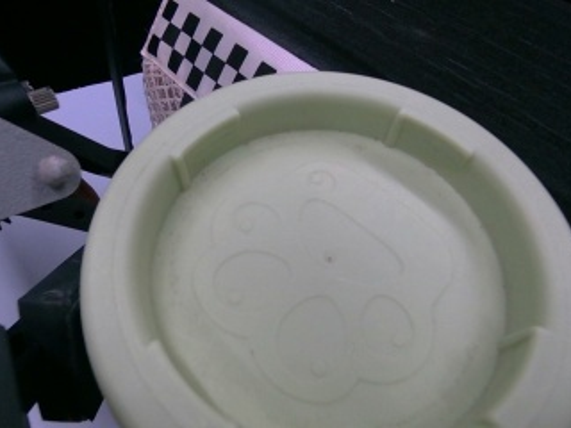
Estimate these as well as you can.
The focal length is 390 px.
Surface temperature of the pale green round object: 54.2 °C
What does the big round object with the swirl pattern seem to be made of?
Probably molded plastic
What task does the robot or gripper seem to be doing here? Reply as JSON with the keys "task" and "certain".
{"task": "possibly handling or approaching a round object with a raised rim", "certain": false}
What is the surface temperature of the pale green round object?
The surface temperature of the pale green round object is 54.2 °C.
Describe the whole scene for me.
A round, pale green object with a raised rim and a swirling cloud-like pattern fills much of the view. Behind it is a strip with a black and white checkered pattern, next to a dark surface. Dark and grey mechanical parts are at the left, over a pale surface.
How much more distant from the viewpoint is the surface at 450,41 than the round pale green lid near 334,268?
9.3 centimetres.
